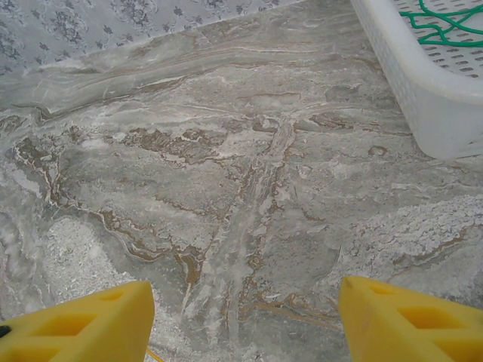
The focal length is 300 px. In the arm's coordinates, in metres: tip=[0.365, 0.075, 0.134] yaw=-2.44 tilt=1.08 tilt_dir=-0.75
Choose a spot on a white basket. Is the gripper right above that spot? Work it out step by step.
White basket: at (435, 81)
Spot straight below the gripper: (289, 341)
Offset right in the image ≈ 0.091 m
Offset up in the image ≈ 0.091 m
Image right, in the arm's axes = (cos(yaw), sin(yaw)) = (cos(-2.44), sin(-2.44)) = (-0.764, -0.645)
Image up, in the arm's axes = (-sin(yaw), cos(yaw)) = (0.645, -0.764)
Move = offset right × image right + offset up × image up = 0.091 × (-0.764, -0.645) + 0.091 × (0.645, -0.764) = (-0.011, -0.128) m
Target = tip + move = (0.365, 0.075) + (-0.011, -0.128) = (0.354, -0.053) m
Length of the move = √((-0.011)² + (-0.128)²) = 0.128 m
Lined up (within 0.02 m)? 0.128 ≥ 0.02, so no
